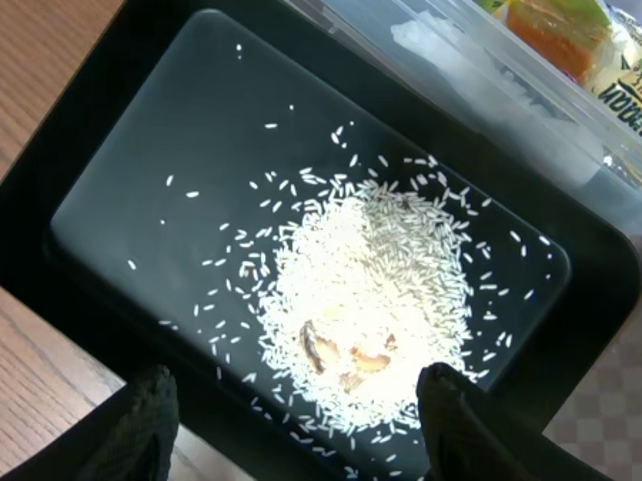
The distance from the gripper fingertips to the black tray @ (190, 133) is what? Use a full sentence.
The Euclidean distance from the gripper fingertips to the black tray @ (190, 133) is 18.8 cm.
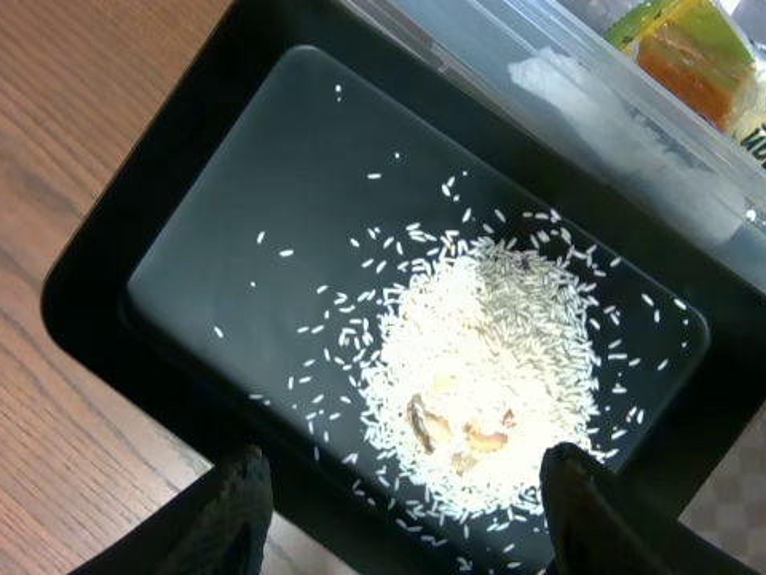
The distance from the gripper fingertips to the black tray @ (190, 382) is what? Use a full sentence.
The Euclidean distance from the gripper fingertips to the black tray @ (190, 382) is 19.0 cm.
